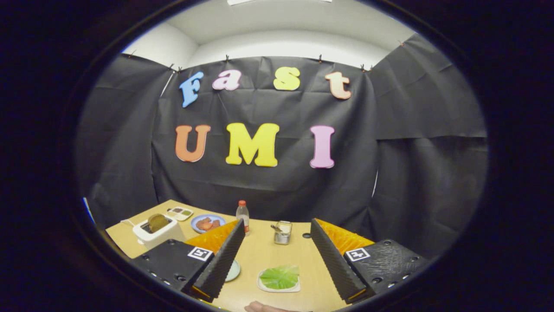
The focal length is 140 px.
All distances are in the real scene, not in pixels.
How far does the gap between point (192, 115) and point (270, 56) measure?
2.823 feet

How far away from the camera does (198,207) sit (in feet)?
2.935

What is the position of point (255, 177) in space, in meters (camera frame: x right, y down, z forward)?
(-0.174, 0.145, 0.919)

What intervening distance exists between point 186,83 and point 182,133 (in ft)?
1.880

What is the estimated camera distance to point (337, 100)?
2.890 ft

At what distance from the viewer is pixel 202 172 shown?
0.903 metres

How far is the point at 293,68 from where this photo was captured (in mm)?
875

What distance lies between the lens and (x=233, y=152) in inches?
35.92

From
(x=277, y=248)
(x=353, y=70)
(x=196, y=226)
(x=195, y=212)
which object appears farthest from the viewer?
(x=353, y=70)

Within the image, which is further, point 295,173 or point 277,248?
point 295,173

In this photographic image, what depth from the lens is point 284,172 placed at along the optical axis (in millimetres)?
906

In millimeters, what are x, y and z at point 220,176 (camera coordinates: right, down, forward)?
(-432, 146, 915)

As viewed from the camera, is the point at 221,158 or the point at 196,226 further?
the point at 221,158

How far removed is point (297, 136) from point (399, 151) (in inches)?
27.61

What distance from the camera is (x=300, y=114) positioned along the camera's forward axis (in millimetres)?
895

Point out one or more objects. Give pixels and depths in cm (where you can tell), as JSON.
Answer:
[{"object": "wooden table", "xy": [264, 253], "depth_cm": 46.0}, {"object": "metal basket", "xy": [282, 232], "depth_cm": 54.1}, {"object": "pale plate", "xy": [233, 271]}, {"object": "white toaster", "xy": [158, 235]}, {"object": "small divided dish", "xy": [181, 212], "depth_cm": 65.2}, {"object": "small white tray", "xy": [284, 290]}]

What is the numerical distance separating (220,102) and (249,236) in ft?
3.368

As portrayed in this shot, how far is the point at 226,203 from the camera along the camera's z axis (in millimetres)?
911
